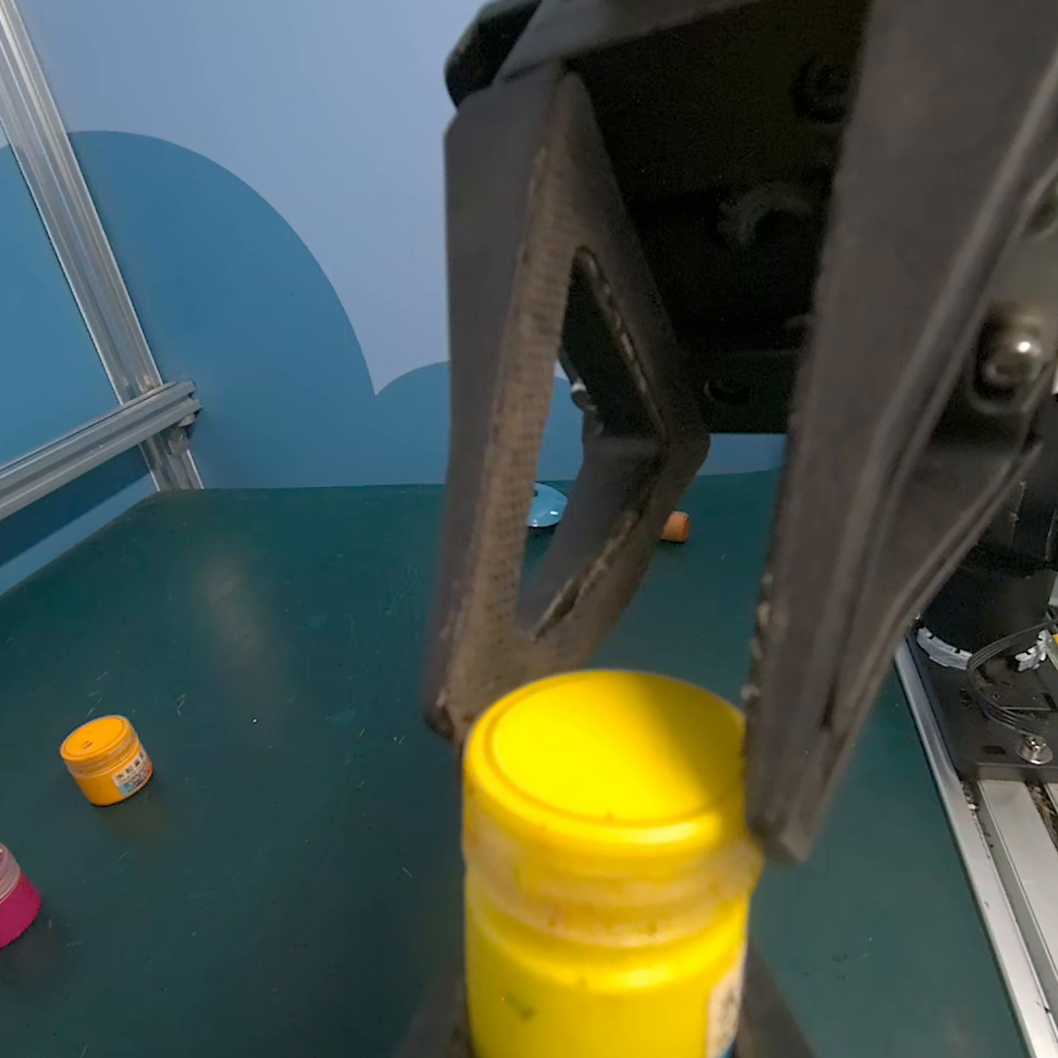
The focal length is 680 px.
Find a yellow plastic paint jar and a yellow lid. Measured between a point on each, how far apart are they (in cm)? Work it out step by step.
Yellow plastic paint jar: pixel (606, 844), depth ≈ 6.0 cm
Yellow lid: pixel (606, 755), depth ≈ 7.0 cm
Gap in the image plane ≈ 0.5 cm
Depth gap = 7.0 - 6.0 = 1.0 cm
Straight-line distance = √(gap in the image plane² + depth gap²) = √(0.5² + 1.0²) = 1.1 cm
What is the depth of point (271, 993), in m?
0.274
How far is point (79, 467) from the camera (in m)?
0.601
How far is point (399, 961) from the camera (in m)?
0.280
